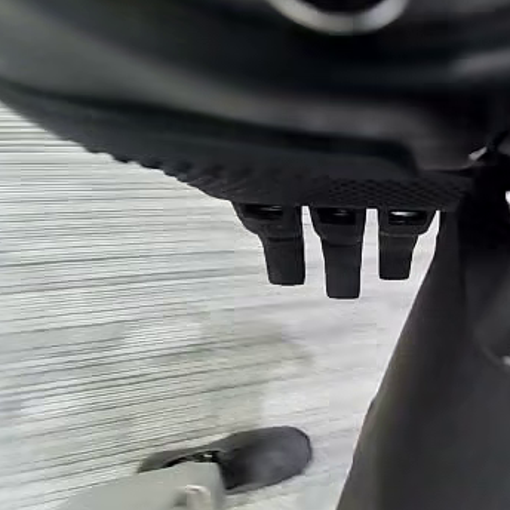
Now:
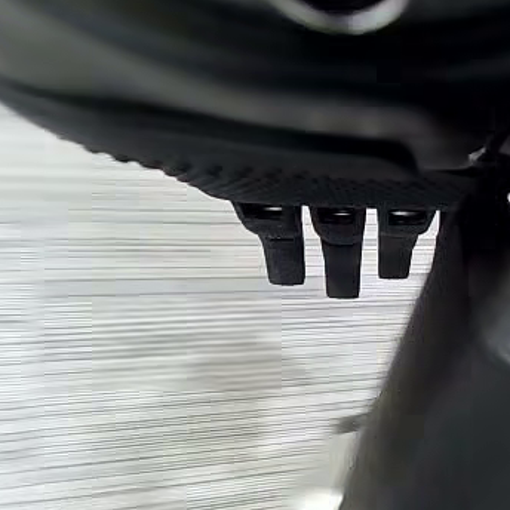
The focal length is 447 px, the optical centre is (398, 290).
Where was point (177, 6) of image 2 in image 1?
on the gripper
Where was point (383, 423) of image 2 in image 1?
on the gripper
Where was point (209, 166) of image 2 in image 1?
on the gripper
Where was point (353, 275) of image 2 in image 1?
on the gripper
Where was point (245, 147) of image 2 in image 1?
on the gripper
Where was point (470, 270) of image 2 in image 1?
on the gripper
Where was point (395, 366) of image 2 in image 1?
on the gripper
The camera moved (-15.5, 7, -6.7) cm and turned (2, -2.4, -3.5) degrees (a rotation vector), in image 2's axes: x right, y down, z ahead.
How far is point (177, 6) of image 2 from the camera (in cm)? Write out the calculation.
Same point in image 1: it moves with the camera, so can't triangulate
Depth ≈ 4.5 cm
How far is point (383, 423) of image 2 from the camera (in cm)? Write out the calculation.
Same point in image 1: it moves with the camera, so can't triangulate
Depth ≈ 10.2 cm
